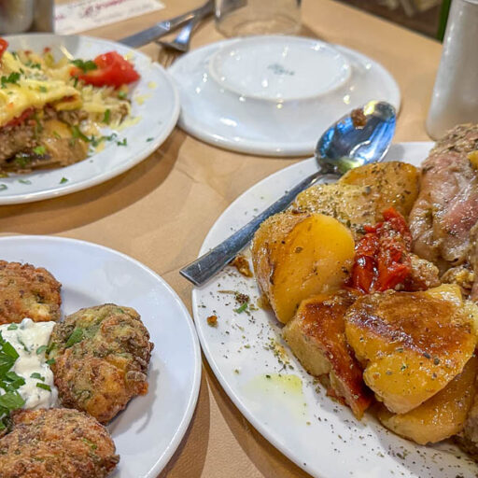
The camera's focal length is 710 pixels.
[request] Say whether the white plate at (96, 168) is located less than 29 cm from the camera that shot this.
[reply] No
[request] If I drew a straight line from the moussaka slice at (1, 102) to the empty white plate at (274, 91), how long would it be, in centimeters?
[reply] 21.9
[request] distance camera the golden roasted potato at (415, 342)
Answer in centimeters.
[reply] 34.2
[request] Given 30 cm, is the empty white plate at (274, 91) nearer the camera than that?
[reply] No
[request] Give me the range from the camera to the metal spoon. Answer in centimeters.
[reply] 49.8
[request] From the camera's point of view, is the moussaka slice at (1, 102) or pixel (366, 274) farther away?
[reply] moussaka slice at (1, 102)
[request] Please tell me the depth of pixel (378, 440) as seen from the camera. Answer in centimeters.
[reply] 34.9
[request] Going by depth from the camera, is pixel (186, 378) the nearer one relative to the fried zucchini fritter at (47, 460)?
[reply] No
